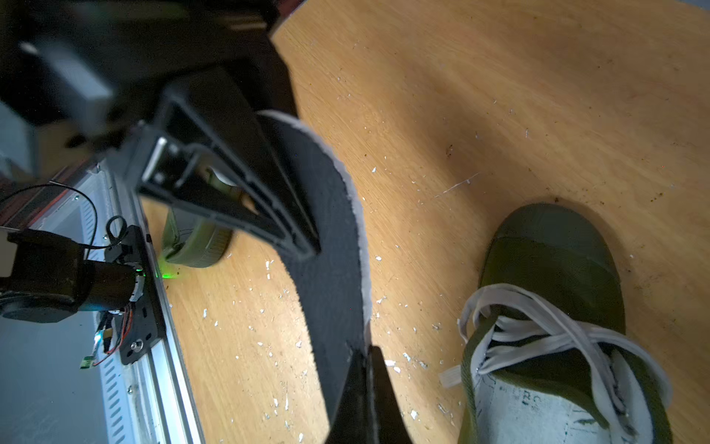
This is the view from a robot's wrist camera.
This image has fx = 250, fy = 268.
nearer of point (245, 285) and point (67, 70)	Point (67, 70)
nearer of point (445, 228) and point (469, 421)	Point (469, 421)
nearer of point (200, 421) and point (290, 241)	Point (290, 241)
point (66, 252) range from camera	31.2 cm
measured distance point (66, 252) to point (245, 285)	22.1 cm
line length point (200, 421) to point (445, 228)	36.3 cm
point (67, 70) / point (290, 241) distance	8.4 cm
